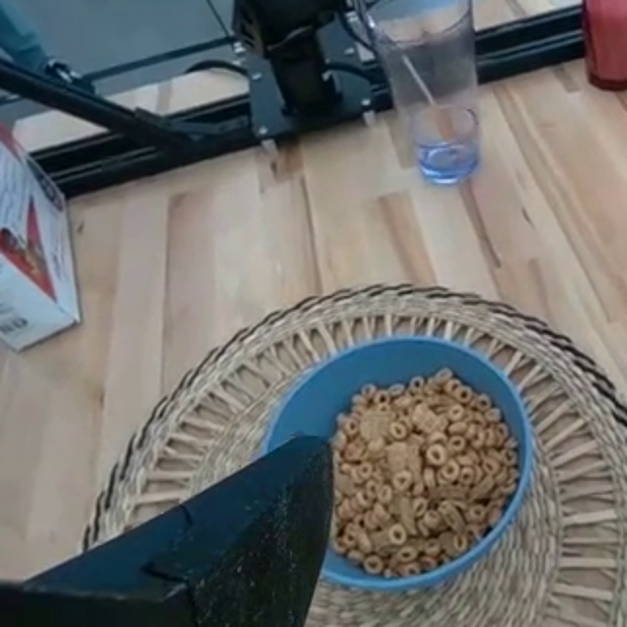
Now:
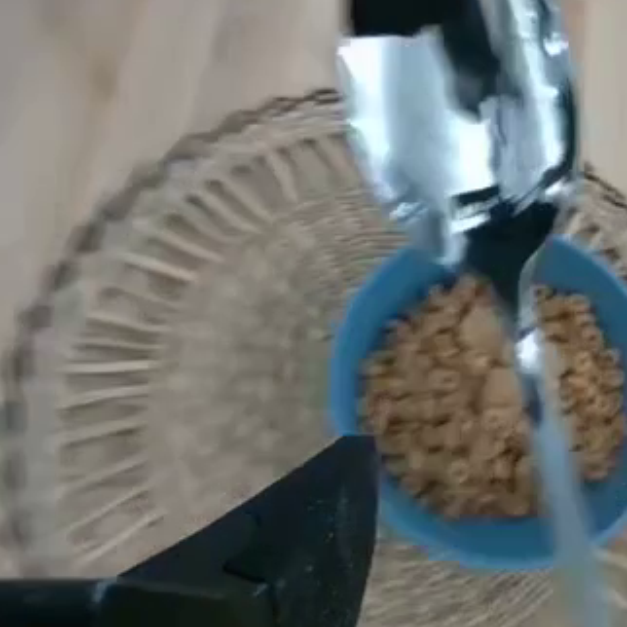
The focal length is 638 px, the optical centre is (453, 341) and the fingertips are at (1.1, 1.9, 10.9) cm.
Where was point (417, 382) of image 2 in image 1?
[347, 484]
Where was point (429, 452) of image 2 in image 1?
[373, 532]
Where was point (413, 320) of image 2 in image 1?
[332, 443]
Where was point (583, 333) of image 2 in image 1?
[455, 394]
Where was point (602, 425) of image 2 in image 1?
[494, 452]
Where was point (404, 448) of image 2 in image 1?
[354, 537]
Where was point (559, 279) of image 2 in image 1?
[426, 367]
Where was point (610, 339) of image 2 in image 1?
[477, 390]
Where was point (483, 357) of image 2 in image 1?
[379, 441]
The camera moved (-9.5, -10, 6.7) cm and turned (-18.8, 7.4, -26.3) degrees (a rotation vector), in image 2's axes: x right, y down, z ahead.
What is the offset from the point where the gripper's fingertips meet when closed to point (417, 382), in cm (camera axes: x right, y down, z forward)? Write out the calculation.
Same point in image 1: (347, 484)
Lens distortion: small
Without the rotation = (347, 484) rotated by (18.8, -7.4, 26.3) degrees = (257, 198)
Disparity in y = 198 − 382 = -184 px
Pixels from centre = 198 − 341 = -143 px
Depth = (focal length × move down − pixels from centre × move ahead) ÷ disparity = (638 × (-10) − (-143) × 6.7) ÷ (-184) = (-6380 − (-958.1)) ÷ (-184) = -5421.9 ÷ (-184) = 29.5 cm
Right of the camera = (x − centre x) × depth ÷ focal length = (417 − 453) × 29.5 ÷ 638 = -1.7 cm
Down from the camera = (y − centre y) × depth ÷ focal length = (382 − 341) × 29.5 ÷ 638 = 1.9 cm
From the fingertips = (right, down, depth) − fingertips = (-1.7, 1.9, 29.5) − (1.1, 1.9, 10.9) = (-2.8, 0.0, 18.6) cm
Between the fingers? no
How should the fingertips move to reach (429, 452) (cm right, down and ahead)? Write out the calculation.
Same point in image 1: (373, 532)
Lens distortion: small
Without the rotation = (373, 532) rotated by (18.8, -7.4, 26.3) degrees = (264, 253)
Disparity in y = 253 − 452 = -199 px
Pixels from centre = 253 − 341 = -88 px
Depth = (focal length × move down − pixels from centre × move ahead) ÷ disparity = (638 × (-10) − (-88) × 6.7) ÷ (-199) = (-6380 − (-589.6)) ÷ (-199) = -5790.4 ÷ (-199) = 29.1 cm
Right of the camera = (x − centre x) × depth ÷ focal length = (429 − 453) × 29.1 ÷ 638 = -1.1 cm
Down from the camera = (y − centre y) × depth ÷ focal length = (452 − 341) × 29.1 ÷ 638 = 5.1 cm
From the fingertips = (right, down, depth) − fingertips = (-1.1, 5.1, 29.1) − (1.1, 1.9, 10.9) = (-2.2, 3.2, 18.2) cm
Between the fingers? no
